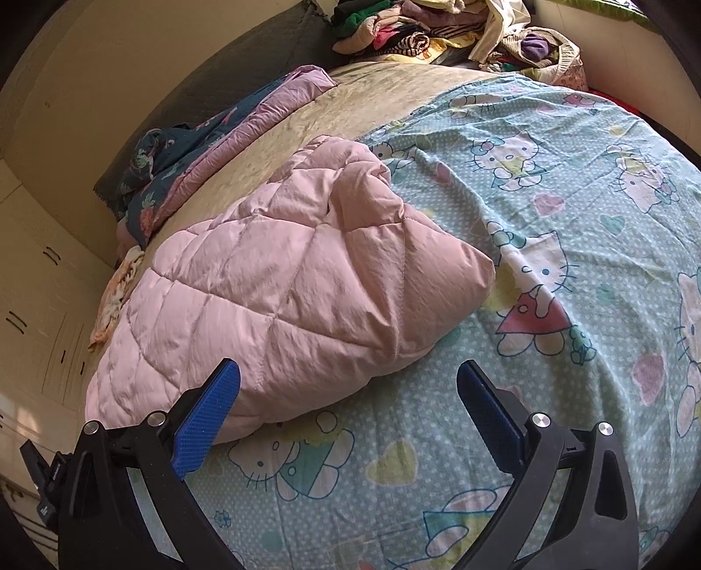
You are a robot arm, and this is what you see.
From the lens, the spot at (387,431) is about one hundred fifty-nine millimetres away.
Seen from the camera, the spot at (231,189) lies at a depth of six hundred sixty-six millimetres.
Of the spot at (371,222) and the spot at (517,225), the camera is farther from the spot at (517,225).
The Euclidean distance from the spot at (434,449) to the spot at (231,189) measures seven hundred fifty millimetres.
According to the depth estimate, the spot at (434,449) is one hundred thirty-six millimetres from the camera.
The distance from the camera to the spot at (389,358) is one hundred thirty-three millimetres.
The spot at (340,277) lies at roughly one hundred forty-one millimetres from the camera.
